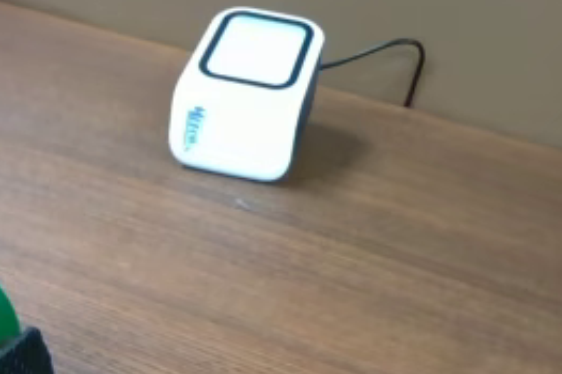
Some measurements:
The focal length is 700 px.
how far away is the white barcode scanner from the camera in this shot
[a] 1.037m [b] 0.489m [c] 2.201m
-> b
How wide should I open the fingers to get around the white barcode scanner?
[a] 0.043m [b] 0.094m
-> b
